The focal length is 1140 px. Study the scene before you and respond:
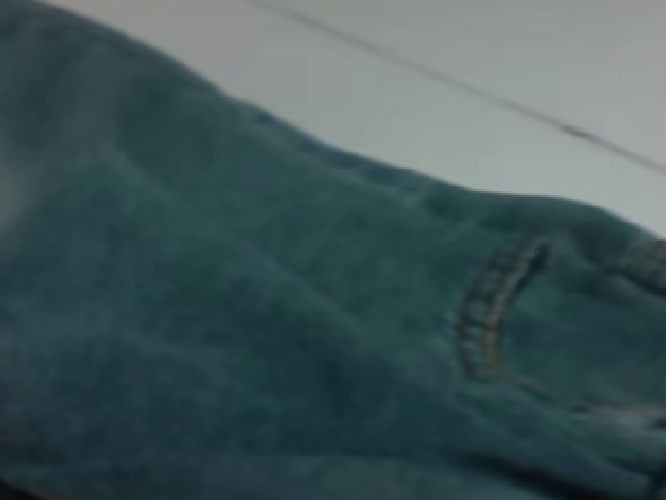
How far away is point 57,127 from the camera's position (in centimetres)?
37.8

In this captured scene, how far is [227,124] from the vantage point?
38.0 centimetres

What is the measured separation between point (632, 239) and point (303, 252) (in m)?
0.091

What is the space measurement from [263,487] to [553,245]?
115mm

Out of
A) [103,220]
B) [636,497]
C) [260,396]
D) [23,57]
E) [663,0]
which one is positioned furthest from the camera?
[663,0]

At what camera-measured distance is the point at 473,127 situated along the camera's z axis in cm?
44.0

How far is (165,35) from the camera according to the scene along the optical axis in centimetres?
48.6

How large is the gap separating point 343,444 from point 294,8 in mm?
309

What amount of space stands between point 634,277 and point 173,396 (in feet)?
0.405

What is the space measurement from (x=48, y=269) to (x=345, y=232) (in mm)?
82

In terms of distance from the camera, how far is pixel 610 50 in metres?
0.519

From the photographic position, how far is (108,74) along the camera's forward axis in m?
0.402

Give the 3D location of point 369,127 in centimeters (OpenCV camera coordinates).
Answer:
(1.4, -4.6, 43.2)

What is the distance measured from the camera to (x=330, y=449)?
25.7 centimetres

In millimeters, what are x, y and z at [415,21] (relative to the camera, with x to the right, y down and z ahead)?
(38, -105, 526)

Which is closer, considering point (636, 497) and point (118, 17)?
point (636, 497)

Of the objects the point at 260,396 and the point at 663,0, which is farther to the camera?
the point at 663,0

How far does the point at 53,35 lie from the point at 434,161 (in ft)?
0.479

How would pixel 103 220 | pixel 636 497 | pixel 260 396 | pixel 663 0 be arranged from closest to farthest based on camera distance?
1. pixel 636 497
2. pixel 260 396
3. pixel 103 220
4. pixel 663 0

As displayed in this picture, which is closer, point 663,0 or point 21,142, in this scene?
point 21,142

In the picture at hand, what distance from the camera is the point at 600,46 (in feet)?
1.714

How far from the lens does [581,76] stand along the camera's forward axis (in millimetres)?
490

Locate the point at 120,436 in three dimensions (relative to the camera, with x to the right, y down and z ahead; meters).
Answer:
(-0.048, 0.042, 0.264)
